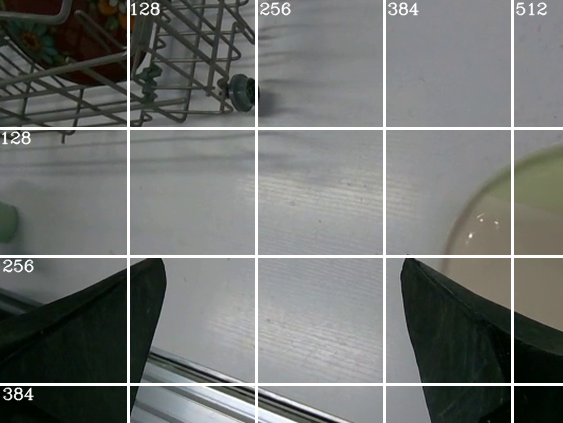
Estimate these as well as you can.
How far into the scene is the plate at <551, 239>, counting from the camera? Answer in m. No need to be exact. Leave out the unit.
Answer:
0.28
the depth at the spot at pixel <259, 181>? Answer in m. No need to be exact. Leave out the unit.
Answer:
0.41
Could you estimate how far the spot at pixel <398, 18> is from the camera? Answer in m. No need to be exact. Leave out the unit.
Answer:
0.37
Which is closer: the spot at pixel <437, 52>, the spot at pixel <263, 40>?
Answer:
spot at pixel <437, 52>
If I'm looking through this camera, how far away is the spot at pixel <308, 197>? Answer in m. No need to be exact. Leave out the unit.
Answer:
0.38
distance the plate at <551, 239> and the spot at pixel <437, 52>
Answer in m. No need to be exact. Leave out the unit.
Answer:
0.18
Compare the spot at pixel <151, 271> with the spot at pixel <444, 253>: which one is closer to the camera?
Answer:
spot at pixel <151, 271>
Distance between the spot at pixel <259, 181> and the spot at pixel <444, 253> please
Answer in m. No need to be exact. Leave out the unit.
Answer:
0.19
